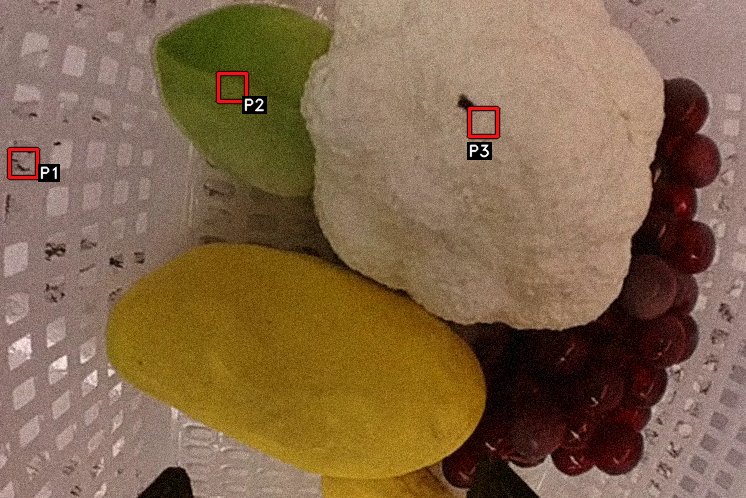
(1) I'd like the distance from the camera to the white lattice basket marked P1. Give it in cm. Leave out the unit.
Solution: 7.5
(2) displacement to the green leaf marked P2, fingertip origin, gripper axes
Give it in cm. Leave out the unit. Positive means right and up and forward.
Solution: (-2.2, +7.7, +5.2)
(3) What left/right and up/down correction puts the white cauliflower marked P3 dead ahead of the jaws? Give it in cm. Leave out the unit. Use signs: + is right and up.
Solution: (+3.2, +7.2)
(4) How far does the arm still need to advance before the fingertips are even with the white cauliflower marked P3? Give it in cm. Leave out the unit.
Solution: 3.1
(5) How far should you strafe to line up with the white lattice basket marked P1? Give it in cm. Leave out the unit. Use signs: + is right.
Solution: -5.8
